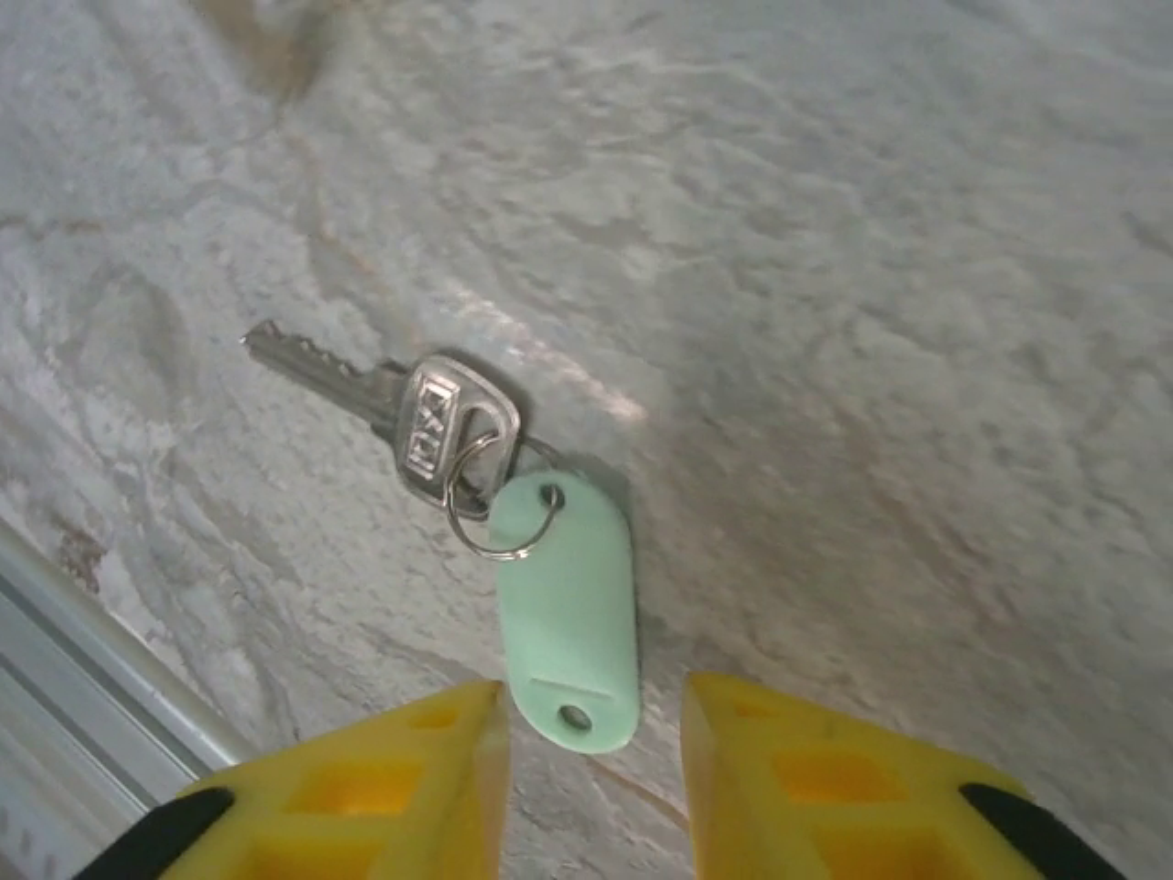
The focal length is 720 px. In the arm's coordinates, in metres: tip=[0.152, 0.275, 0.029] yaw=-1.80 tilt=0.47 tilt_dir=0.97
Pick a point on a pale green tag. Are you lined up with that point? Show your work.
Pale green tag: pixel (572, 616)
Where the gripper would land: (628, 667)
Error right in the picture ≈ -0.009 m
Error up in the picture ≈ 0.006 m
Picture right, in the arm's axes = (cos(yaw), sin(yaw)) = (cos(-1.80), sin(-1.80)) = (-0.227, -0.974)
Picture up, in the arm's axes = (-sin(yaw), cos(yaw)) = (0.974, -0.227)
Move = error right × picture right + error up × picture up = -0.009 × (-0.227, -0.974) + 0.006 × (0.974, -0.227) = (0.008, 0.007) m
New position = tip + move = (0.152, 0.275) + (0.008, 0.007) = (0.160, 0.282) m
Distance to move = √(0.008² + 0.007²) = 0.011 m
Lined up (within 0.02 m)? 0.011 < 0.02, so yes
